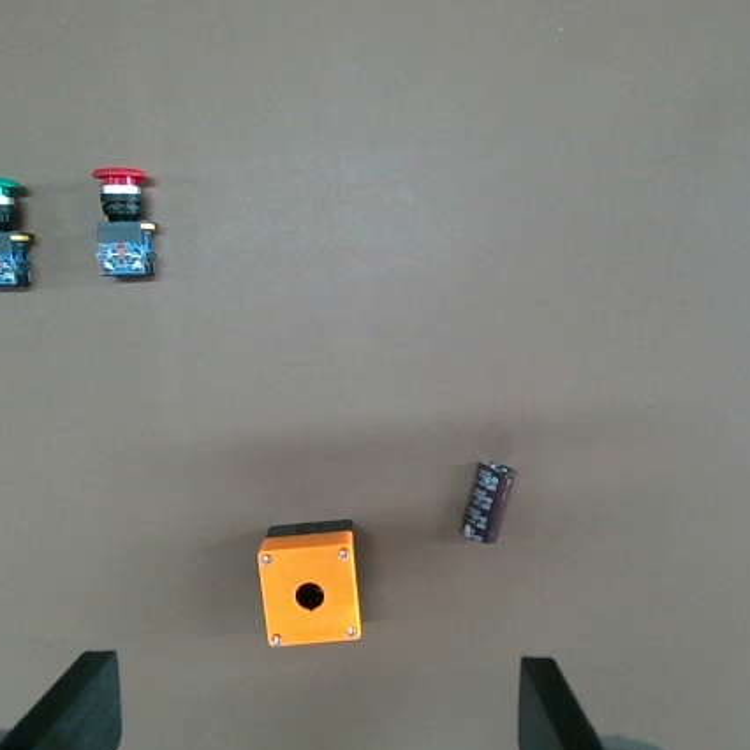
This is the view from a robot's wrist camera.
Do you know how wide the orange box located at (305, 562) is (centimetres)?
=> 7.2 centimetres
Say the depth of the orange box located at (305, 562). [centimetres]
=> 51.5 centimetres
